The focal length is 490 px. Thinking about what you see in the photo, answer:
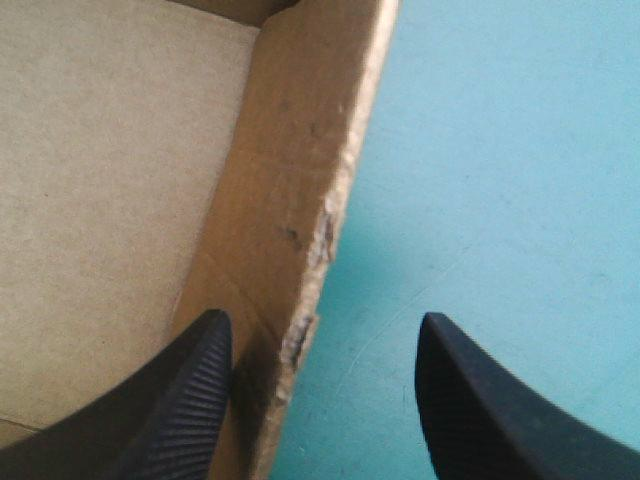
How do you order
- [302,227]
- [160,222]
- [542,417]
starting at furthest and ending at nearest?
[160,222] > [302,227] > [542,417]

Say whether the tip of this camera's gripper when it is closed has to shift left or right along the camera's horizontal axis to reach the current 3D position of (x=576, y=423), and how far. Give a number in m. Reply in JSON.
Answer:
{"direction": "right", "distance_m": 0.038}

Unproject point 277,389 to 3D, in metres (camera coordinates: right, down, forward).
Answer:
(-0.009, 0.036, 0.103)

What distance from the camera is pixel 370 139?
0.200 meters

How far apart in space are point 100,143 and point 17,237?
0.163 feet

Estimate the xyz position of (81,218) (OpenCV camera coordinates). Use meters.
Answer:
(-0.093, 0.001, 0.196)

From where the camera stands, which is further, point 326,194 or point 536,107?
point 536,107

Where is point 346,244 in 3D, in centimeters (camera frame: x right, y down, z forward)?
(1.1, 1.1, 20.3)

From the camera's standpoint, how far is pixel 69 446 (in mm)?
65

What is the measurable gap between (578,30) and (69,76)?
20.0 cm

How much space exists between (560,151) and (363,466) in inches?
6.05

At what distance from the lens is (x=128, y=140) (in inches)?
7.65

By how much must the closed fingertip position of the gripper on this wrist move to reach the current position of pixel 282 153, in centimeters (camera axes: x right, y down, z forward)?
(-1.1, -4.9, 1.2)

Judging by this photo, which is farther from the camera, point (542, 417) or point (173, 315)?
point (173, 315)

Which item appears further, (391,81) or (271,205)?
(391,81)

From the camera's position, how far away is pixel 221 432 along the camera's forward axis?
0.407 feet

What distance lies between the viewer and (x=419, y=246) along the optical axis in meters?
0.204

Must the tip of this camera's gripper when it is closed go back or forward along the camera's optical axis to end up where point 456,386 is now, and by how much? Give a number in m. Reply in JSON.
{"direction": "back", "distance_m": 0.030}

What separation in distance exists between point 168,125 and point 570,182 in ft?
0.534

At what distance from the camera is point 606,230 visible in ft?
0.671

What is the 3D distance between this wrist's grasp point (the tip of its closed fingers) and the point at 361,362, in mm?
91

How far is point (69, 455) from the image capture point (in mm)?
63

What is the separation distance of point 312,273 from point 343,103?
0.037m

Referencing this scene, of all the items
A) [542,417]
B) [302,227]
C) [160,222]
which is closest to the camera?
[542,417]

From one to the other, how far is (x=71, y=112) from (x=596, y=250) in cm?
21.7

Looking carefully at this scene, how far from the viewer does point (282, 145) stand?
0.447ft

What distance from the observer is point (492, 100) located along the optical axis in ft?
0.654
